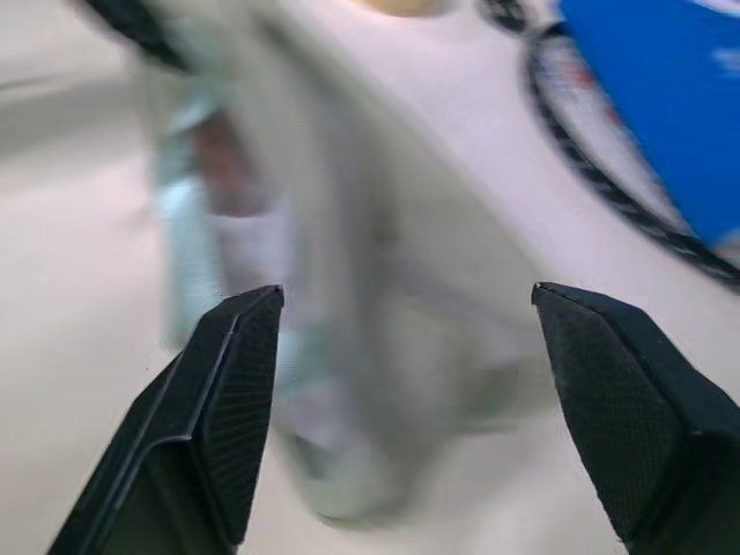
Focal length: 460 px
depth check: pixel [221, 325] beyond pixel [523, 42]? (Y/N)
N
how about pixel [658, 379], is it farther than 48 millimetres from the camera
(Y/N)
Y
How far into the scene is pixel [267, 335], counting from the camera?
~87 millimetres
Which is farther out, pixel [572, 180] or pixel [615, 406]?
Pixel [572, 180]
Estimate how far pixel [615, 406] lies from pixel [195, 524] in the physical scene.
~64 millimetres
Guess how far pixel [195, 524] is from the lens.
~62 millimetres
